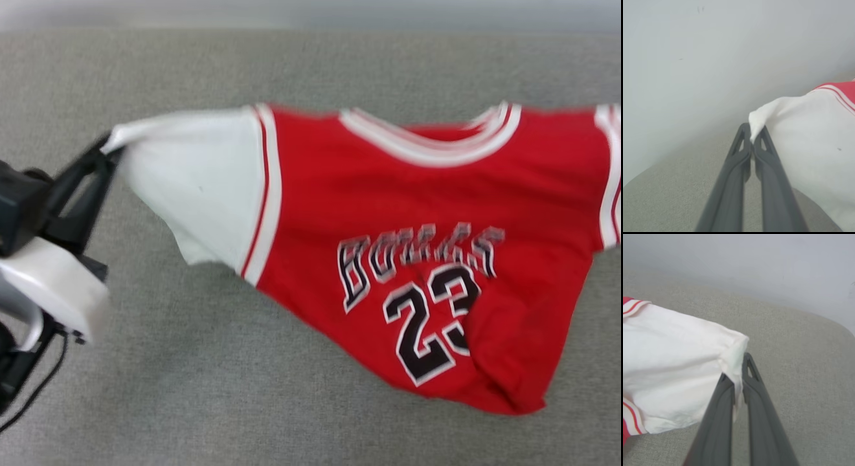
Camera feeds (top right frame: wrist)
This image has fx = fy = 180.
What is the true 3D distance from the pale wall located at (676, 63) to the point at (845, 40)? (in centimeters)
approx 54.5 cm

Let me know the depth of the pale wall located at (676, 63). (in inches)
I'd say 19.6 in.

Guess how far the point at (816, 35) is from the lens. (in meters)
That's 0.523 m.

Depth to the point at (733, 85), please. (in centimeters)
That's 56.6 cm.

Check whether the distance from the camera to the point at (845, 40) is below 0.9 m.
yes

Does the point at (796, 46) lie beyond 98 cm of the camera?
no

